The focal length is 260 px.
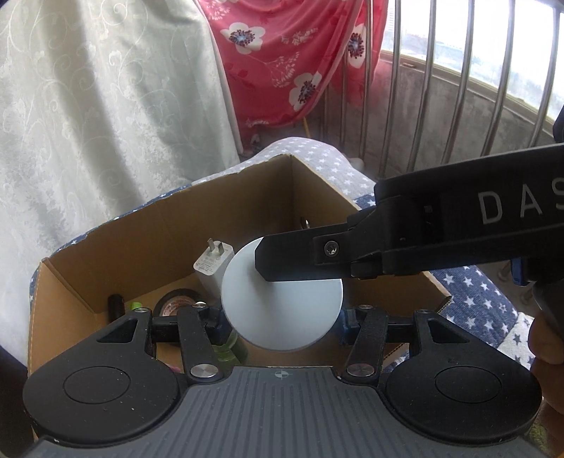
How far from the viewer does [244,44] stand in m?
0.979

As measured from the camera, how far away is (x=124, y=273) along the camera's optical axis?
276 mm

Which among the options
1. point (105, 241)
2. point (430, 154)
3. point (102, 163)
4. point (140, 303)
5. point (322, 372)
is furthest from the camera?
point (430, 154)

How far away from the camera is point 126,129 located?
691 millimetres

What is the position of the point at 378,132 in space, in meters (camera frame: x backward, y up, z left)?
(-1.080, 0.460, -0.422)

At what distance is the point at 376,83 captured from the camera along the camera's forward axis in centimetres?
95.1

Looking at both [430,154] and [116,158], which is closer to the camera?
[116,158]

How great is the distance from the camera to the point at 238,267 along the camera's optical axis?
0.380 feet

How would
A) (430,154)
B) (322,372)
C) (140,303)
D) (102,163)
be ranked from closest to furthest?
(322,372) → (140,303) → (102,163) → (430,154)

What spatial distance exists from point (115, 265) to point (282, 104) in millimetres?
1108

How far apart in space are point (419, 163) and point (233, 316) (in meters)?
1.075

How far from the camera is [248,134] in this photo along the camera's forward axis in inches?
50.31

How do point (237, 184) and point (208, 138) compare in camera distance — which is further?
point (208, 138)

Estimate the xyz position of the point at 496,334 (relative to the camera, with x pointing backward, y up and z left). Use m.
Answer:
(-0.207, -0.108, -0.233)

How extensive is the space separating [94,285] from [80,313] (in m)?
0.041

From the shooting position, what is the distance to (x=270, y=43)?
3.127 feet

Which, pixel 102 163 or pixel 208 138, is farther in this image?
pixel 208 138

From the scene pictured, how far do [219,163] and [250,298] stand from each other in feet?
3.522

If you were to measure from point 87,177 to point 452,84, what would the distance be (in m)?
1.207

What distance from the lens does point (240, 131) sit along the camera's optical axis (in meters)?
1.276

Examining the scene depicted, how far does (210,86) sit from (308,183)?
2.734ft

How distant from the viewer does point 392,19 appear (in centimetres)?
69.4

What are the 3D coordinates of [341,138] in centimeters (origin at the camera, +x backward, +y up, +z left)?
(-128.1, 49.8, -29.3)
